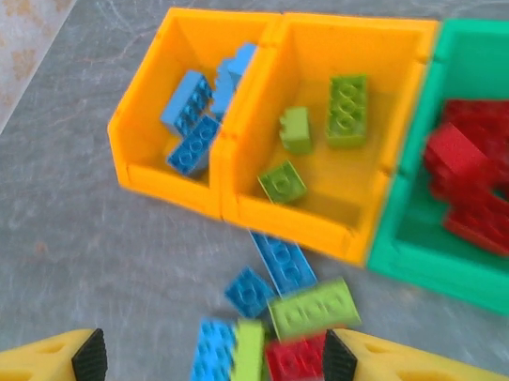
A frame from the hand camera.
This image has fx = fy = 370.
If the blue brick at column 214, row 359 and the lime brick at column 314, row 308 were swept leftward together in the camera's view, which of the lime brick at column 314, row 308 or the blue brick at column 214, row 359 would be at the back, liable to be bumped from behind?
The lime brick
In the image, which direction should the red brick at column 295, row 357 be nudged to increase its distance from the blue brick at column 214, row 359, left or right?
Right
